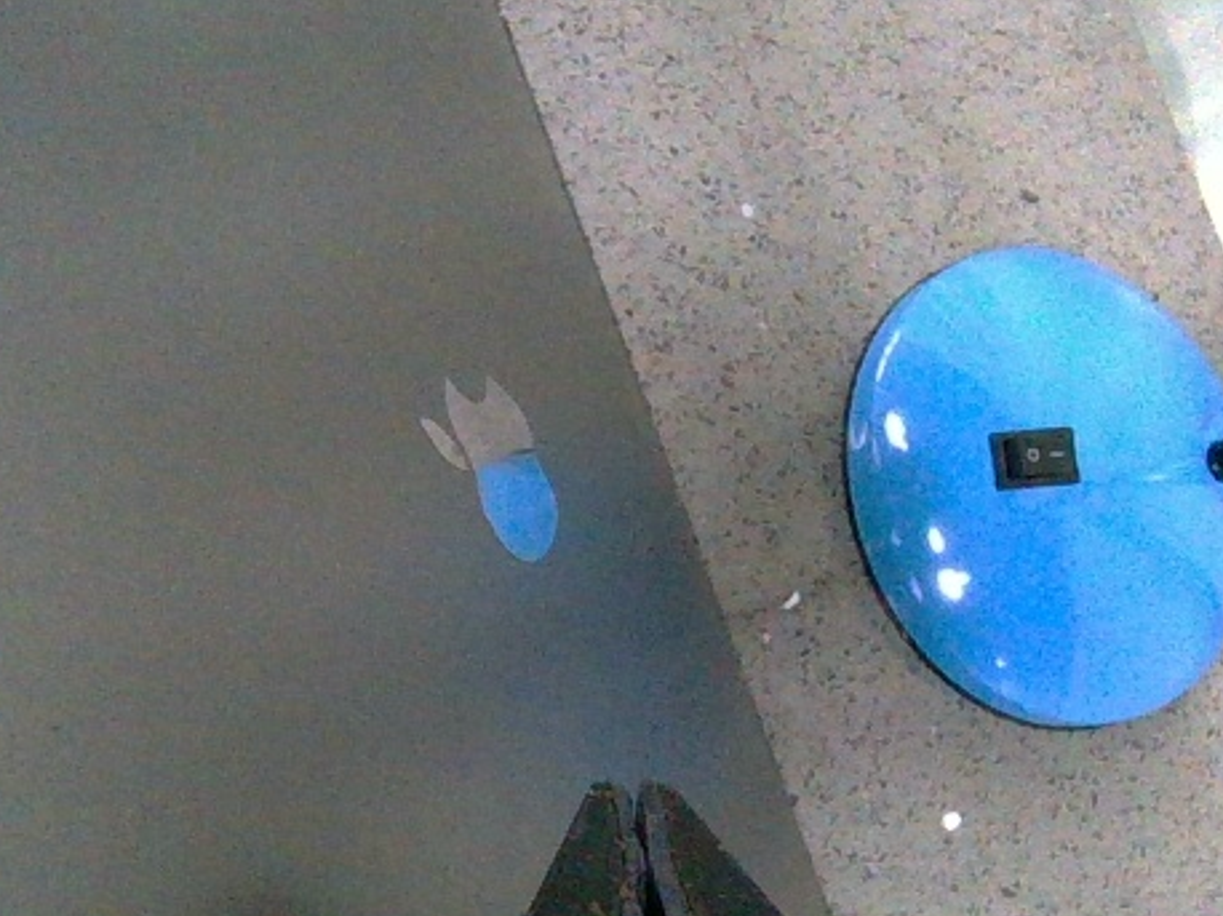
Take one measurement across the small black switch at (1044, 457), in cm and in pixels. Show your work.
Physical size ~ 2.1 cm
Opposite edges: (995, 461), (1075, 455)
Size in the image = sqrt((1075 - 995)**2 + (461 - 455)**2) = 80 px
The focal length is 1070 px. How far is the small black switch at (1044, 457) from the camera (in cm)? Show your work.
Depth = focal length * physical size / size in the image = 1070 * 2.1 / 80 = 28.1 cm
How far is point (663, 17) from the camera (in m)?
0.300
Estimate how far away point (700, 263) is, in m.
0.289
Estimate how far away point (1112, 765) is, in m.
0.306
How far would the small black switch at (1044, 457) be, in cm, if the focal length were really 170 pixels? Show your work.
Depth = focal length * physical size / size in the image = 170 * 2.1 / 80 = 4.5 cm
